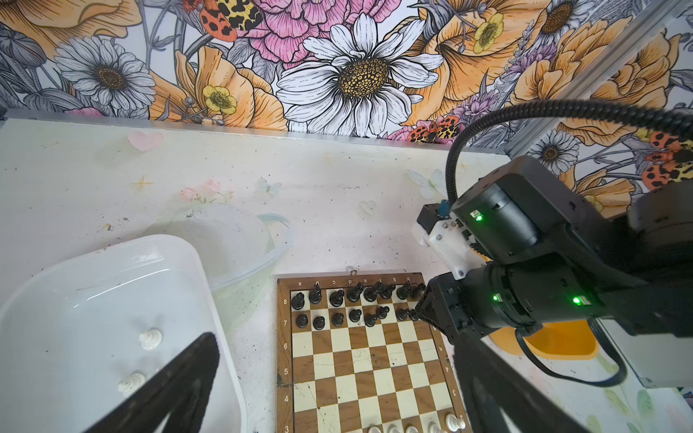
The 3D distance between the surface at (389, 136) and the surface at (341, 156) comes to 17.9 centimeters.
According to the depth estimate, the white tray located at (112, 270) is 28.7 centimeters from the camera.
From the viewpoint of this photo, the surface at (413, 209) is 51.6 centimeters away.
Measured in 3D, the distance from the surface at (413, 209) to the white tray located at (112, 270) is 48.7 centimeters.
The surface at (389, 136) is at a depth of 65.0 centimeters.
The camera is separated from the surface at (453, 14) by 44.1 centimeters.
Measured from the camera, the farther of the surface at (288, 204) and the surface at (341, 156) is the surface at (341, 156).
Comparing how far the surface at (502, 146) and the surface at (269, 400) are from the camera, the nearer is the surface at (269, 400).
